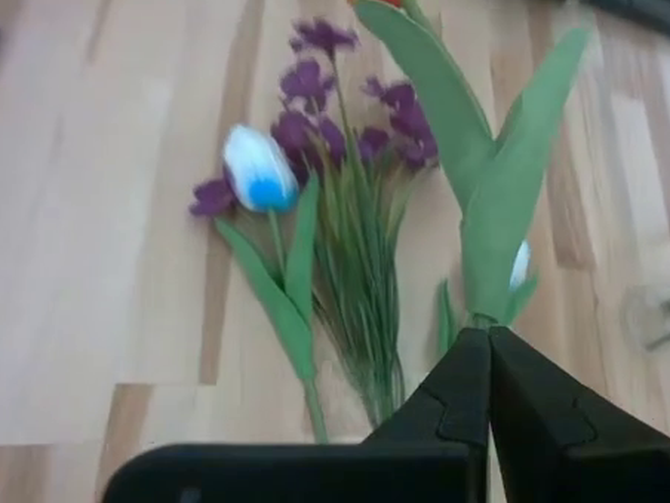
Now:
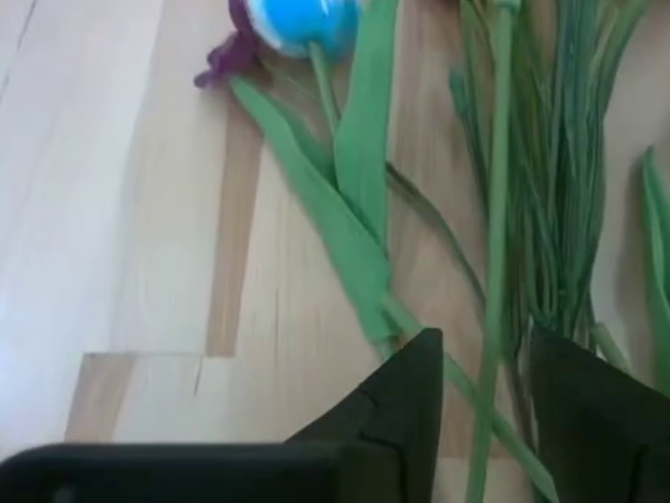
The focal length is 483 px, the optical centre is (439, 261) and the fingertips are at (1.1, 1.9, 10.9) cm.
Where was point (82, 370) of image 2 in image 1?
[115, 394]
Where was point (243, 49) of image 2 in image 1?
[225, 199]
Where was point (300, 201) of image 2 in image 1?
[255, 295]
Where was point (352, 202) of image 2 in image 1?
[294, 302]
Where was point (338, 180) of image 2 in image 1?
[286, 289]
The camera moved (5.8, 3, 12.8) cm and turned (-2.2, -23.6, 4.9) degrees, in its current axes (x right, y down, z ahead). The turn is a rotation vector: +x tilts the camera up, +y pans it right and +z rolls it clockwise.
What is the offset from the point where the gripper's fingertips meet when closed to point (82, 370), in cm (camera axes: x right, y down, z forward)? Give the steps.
Same point in image 1: (115, 394)
Lens distortion: small
Corrected for the turn = (115, 394) rotated by (2.2, 23.6, -4.9) degrees = (362, 371)
Parallax in x = 362 - 82 = 280 px
Pixels from centre = 362 - 439 = -77 px
Depth = (focal length * move right - pixels from centre * move ahead) / parallax = (483 * 5.8 - (-77) * 12.8) / 280 = (2801.4 - (-985.6)) / 280 = 3787 / 280 = 13.5 cm
Right of the camera = (x - centre x) * depth / focal length = (82 - 439) * 13.5 / 483 = -10.0 cm
Down from the camera = (y - centre y) * depth / focal length = (370 - 261) * 13.5 / 483 = 3.0 cm
From the fingertips = (right, down, depth) - fingertips = (-10.0, 3.0, 13.5) - (1.1, 1.9, 10.9) = (-11.1, 1.1, 2.6) cm
Is that point where the fingertips would close? no
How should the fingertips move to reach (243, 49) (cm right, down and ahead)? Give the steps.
Same point in image 1: (225, 199)
Lens distortion: small
Corrected for the turn = (225, 199) rotated by (2.2, 23.6, -4.9) degrees = (431, 195)
Parallax in x = 431 - 243 = 188 px
Pixels from centre = 431 - 439 = -8 px
Depth = (focal length * move right - pixels from centre * move ahead) / parallax = (483 * 5.8 - (-8) * 12.8) / 188 = (2801.4 - (-102.4)) / 188 = 2903.8 / 188 = 15.4 cm
Right of the camera = (x - centre x) * depth / focal length = (243 - 439) * 15.4 / 483 = -6.2 cm
Down from the camera = (y - centre y) * depth / focal length = (49 - 261) * 15.4 / 483 = -6.8 cm
From the fingertips = (right, down, depth) - fingertips = (-6.2, -6.8, 15.4) - (1.1, 1.9, 10.9) = (-7.3, -8.7, 4.5) cm
Is that point where the fingertips would close? no
